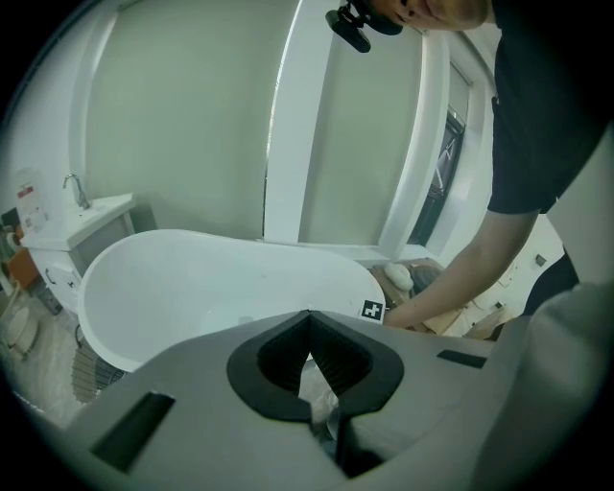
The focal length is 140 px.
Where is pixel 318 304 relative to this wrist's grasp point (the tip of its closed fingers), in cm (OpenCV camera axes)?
(5.7, 32.7, 72.1)

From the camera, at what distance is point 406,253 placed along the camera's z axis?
4.278 ft

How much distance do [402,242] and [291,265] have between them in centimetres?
96.0

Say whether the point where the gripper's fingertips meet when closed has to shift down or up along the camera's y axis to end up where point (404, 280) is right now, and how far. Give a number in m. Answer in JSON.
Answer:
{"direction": "down", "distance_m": 0.160}

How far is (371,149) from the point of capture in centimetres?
84.8

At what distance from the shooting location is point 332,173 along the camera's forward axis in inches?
34.69

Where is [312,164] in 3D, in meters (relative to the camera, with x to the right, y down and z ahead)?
(0.031, -0.473, 0.826)

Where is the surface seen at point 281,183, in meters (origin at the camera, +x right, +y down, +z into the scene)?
(-0.131, -0.296, 0.704)

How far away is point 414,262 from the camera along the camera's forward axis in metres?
0.990

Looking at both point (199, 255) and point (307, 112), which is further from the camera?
point (199, 255)

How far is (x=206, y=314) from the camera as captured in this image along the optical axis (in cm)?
67.3

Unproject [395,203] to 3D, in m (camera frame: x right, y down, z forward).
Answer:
(0.746, -0.319, 1.094)

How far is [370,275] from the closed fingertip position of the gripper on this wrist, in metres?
0.722

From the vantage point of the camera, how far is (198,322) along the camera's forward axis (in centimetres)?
61.2

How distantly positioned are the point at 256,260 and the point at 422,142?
1455 millimetres

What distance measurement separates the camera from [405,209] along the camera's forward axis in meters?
1.035

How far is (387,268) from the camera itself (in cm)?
76.0

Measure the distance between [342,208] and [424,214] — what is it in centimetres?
120.3

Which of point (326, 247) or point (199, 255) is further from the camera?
point (326, 247)

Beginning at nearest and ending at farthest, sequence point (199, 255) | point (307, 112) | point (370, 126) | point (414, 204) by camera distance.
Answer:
point (307, 112)
point (199, 255)
point (370, 126)
point (414, 204)

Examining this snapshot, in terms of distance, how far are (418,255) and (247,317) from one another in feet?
5.518

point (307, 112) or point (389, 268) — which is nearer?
point (307, 112)

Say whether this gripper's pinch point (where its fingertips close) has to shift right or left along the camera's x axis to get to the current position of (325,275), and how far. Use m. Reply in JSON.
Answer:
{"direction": "right", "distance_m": 0.102}

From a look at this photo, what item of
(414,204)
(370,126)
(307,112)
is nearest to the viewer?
(307,112)

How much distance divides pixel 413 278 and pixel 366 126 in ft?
3.480

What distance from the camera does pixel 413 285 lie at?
2.529 ft

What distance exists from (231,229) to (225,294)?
0.426 m
